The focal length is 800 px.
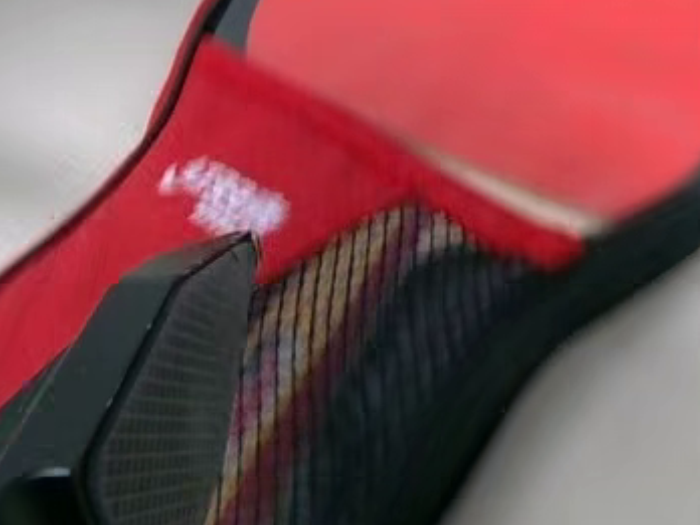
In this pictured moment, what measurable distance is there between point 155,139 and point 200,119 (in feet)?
0.042

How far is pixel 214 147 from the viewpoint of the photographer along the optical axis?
0.667 ft

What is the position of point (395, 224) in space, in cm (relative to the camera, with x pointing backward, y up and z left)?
(-18.4, 0.9, -1.1)

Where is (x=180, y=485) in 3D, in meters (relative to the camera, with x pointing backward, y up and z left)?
(-0.079, -0.021, 0.016)

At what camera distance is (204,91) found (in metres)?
0.212

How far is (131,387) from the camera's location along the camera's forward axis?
69 mm

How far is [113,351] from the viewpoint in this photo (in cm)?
7.2

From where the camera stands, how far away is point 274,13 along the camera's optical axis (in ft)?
0.738

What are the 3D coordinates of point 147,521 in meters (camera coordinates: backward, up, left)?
(-0.072, -0.022, 0.017)

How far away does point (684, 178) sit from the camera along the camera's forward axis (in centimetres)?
18.2

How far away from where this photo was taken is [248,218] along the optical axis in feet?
0.630

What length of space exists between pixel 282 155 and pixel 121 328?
127 millimetres

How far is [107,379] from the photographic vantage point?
0.227 ft

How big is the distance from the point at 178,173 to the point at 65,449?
14.5 centimetres

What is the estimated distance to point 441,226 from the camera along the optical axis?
7.16 inches
